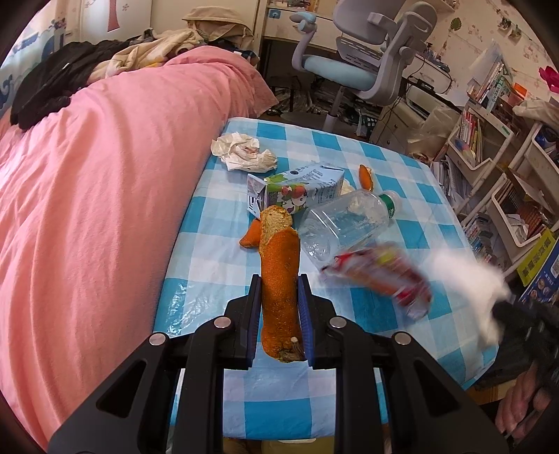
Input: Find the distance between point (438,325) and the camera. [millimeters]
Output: 202 mm.
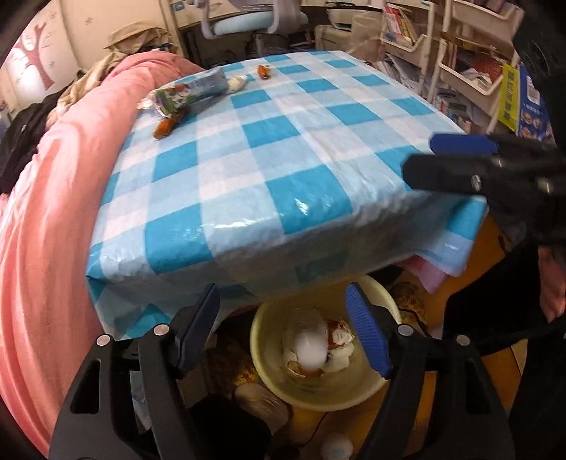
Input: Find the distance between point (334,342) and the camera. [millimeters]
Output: 449 mm.
